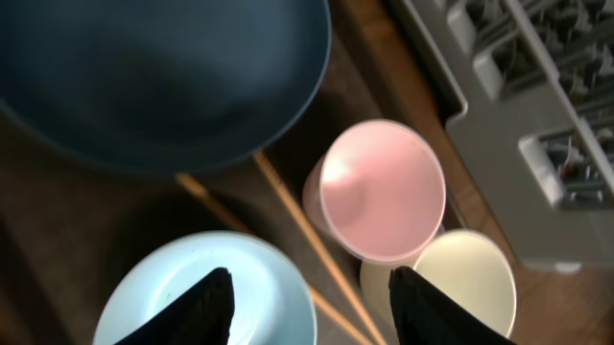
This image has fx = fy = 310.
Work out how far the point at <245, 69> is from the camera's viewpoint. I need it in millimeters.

It's 238 millimeters away.

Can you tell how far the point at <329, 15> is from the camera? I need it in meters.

0.205 meters from the camera.

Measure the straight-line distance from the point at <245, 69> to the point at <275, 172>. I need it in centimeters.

Approximately 8.2 centimeters.

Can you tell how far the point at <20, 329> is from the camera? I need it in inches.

The camera is 7.4 inches from the point at <20, 329>.

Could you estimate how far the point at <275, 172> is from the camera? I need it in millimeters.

The point at <275, 172> sits about 239 millimeters away.

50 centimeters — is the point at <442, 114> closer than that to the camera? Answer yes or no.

Yes

